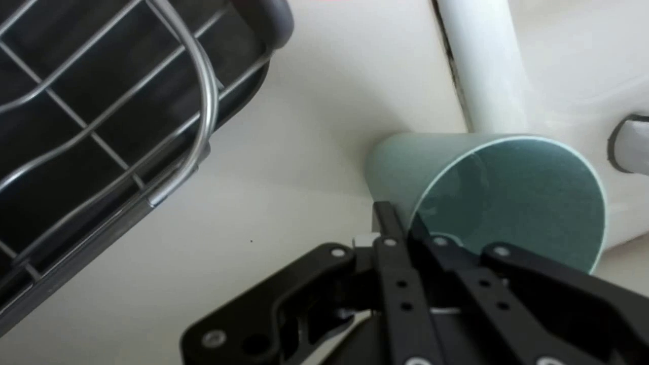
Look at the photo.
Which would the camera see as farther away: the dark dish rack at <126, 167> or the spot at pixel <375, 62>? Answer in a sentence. Of the dark dish rack at <126, 167> and the spot at pixel <375, 62>, the one farther from the camera is the spot at pixel <375, 62>.
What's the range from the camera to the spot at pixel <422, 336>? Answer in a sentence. The spot at pixel <422, 336> lies at roughly 7.6 cm from the camera.
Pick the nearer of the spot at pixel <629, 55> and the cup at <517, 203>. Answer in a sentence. Depth-wise, of the spot at pixel <629, 55> and the cup at <517, 203>, the nearer is the cup at <517, 203>.
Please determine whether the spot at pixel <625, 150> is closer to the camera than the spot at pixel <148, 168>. no
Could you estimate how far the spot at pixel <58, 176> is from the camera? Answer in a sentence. The range from the camera to the spot at pixel <58, 176> is 22.5 cm.
